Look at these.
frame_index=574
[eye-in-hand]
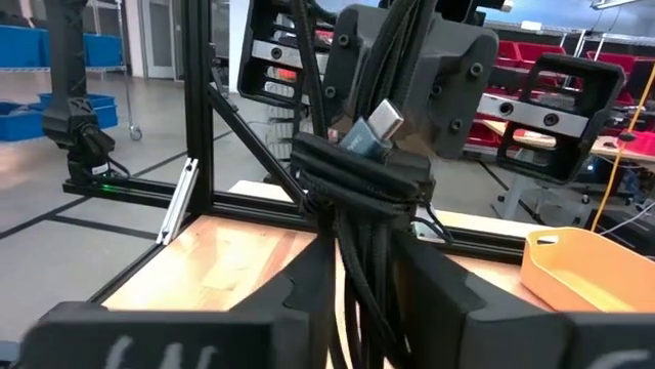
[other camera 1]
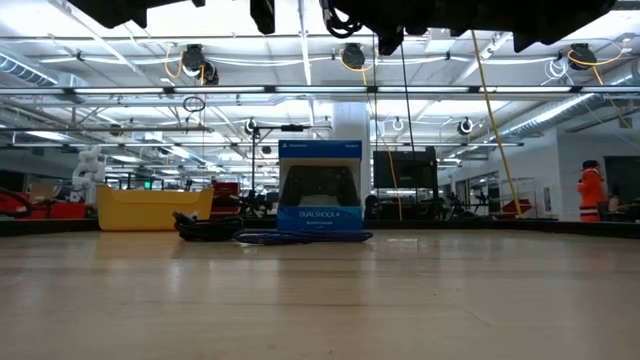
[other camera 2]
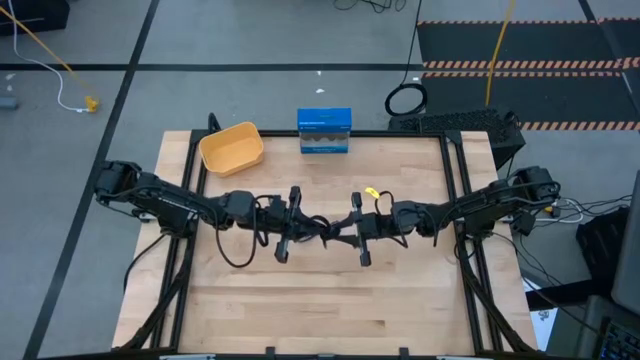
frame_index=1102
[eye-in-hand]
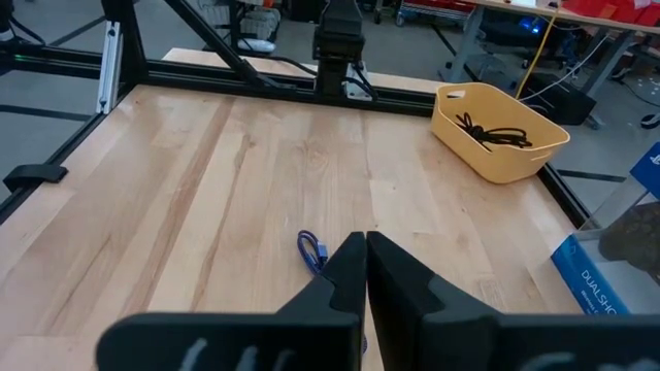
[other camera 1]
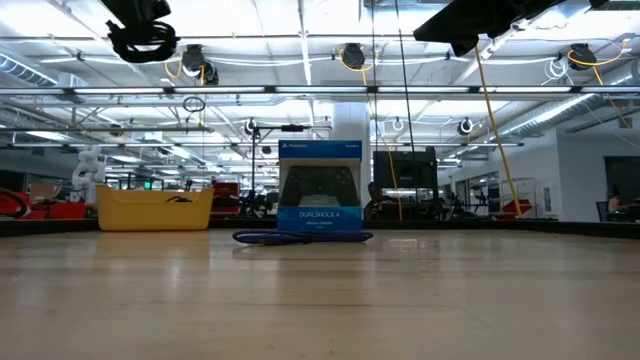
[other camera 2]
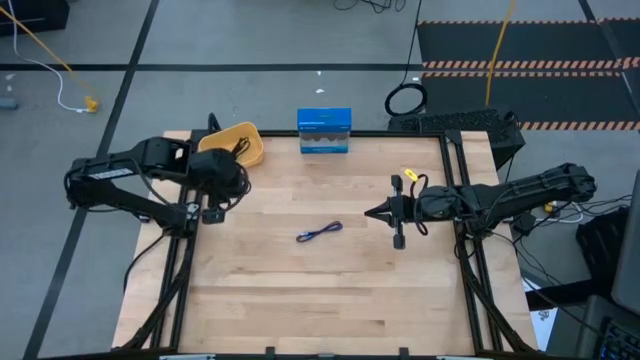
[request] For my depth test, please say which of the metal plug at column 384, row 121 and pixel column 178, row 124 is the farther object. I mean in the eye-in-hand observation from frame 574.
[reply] pixel column 178, row 124
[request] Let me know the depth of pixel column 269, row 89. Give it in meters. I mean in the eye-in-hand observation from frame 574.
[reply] about 0.18 meters
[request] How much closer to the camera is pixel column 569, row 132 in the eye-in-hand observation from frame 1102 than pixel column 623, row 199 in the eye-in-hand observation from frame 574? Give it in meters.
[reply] 0.79 meters
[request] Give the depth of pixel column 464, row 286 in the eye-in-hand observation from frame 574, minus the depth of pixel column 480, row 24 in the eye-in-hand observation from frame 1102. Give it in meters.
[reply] -2.43 meters
